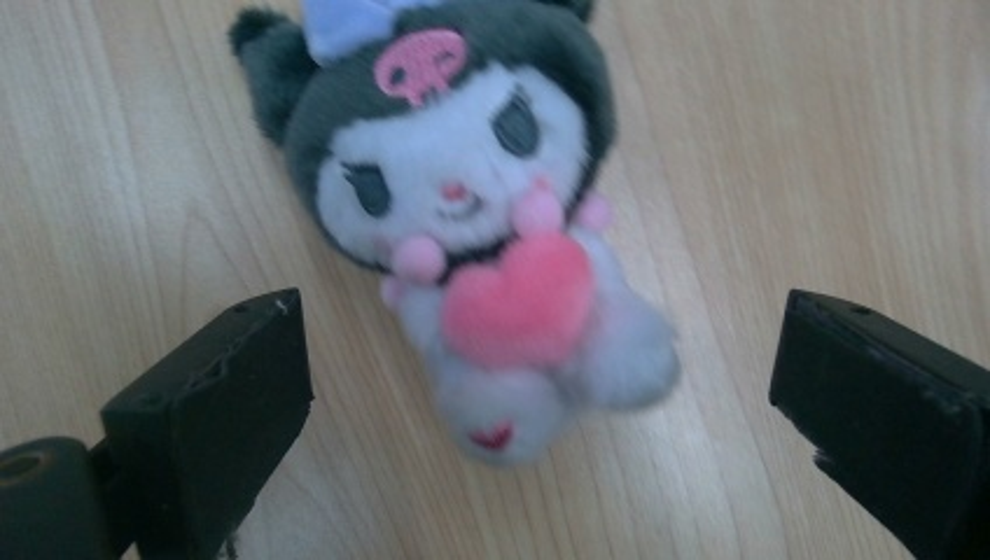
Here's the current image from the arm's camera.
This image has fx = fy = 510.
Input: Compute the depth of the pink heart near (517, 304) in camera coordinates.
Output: 0.093 meters
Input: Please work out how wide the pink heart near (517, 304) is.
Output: 0.027 meters
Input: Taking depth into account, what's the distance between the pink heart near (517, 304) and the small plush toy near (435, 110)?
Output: 0.040 meters
